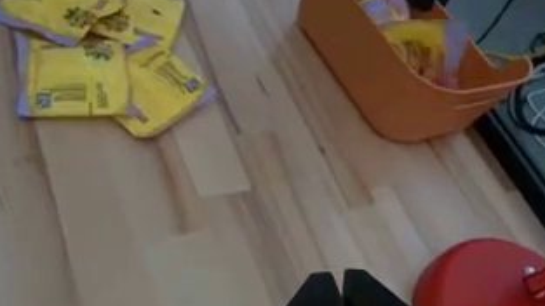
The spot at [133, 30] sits 46.5cm from the camera.
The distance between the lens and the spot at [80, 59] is 41.6cm.
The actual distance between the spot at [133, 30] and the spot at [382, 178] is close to 23.5cm.
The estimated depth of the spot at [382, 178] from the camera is 46.0cm.
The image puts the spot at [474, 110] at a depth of 47.9cm.
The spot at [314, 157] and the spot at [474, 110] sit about 14.5cm from each other.
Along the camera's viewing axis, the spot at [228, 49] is 49.9cm out.
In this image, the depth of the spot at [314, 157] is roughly 45.1cm.
